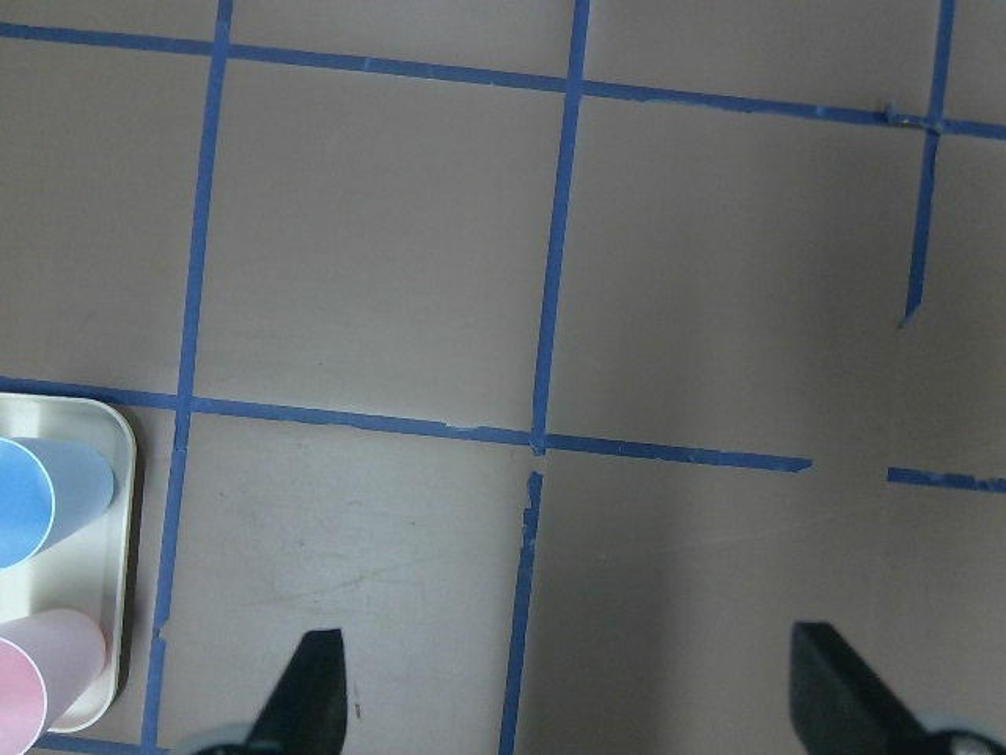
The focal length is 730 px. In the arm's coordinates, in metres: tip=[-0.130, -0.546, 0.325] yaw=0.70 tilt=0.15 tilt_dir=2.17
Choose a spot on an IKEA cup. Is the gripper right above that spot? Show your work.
IKEA cup: at (57, 483)
Spot straight below the gripper: (523, 485)
Gap right in the picture ≈ -0.266 m
Gap up in the picture ≈ 0.015 m
Picture right, in the arm's axes = (cos(yaw), sin(yaw)) = (cos(0.70), sin(0.70)) = (0.765, 0.644)
Picture up, in the arm's axes = (-sin(yaw), cos(yaw)) = (-0.644, 0.765)
Move = gap right × picture right + gap up × picture up = -0.266 × (0.765, 0.644) + 0.015 × (-0.644, 0.765) = (-0.213, -0.160) m
New position = tip + move = (-0.130, -0.546) + (-0.213, -0.160) = (-0.343, -0.706) m
Distance to move = √((-0.213)² + (-0.160)²) = 0.266 m
Lined up (within 0.02 m)? 0.266 ≥ 0.02, so no
